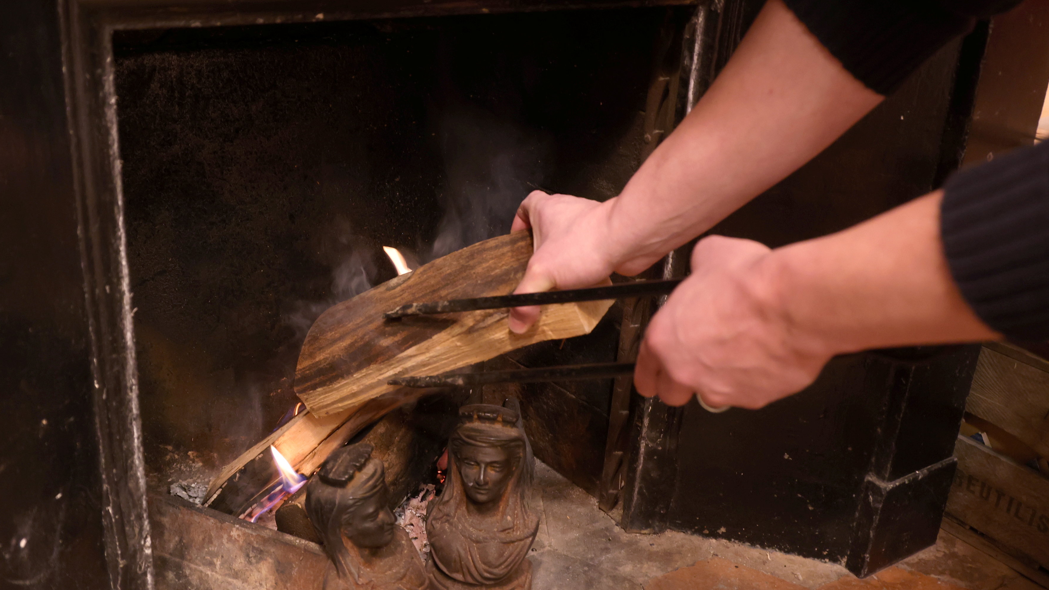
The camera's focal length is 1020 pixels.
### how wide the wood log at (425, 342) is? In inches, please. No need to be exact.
3 inches wide.

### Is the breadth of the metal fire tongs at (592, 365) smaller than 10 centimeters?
Yes.

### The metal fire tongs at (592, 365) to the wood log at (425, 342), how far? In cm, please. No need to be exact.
Looks like 19 centimeters.

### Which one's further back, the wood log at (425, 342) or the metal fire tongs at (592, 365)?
The more distant is the wood log.

